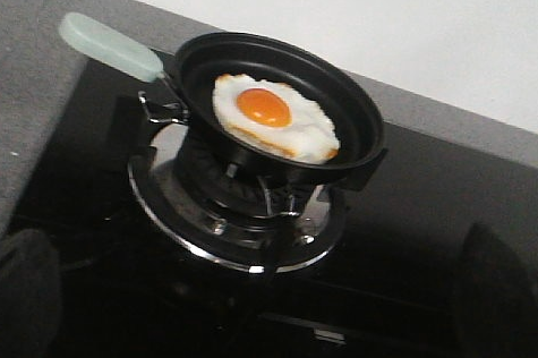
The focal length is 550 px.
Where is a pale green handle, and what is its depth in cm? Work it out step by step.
Pixel: (96, 40)
Edge pixels: (60, 22), (164, 74)
Span in pixels = sqrt((164 - 60)^2 + (74 - 22)^2) = 116 px
Physical span: about 6.6 cm
Distance from the camera = focal length * physical span / span in pixels = 550 * 6.6 / 116 = 31.3 cm
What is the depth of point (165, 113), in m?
0.389
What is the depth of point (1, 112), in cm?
41.4
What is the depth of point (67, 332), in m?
0.303
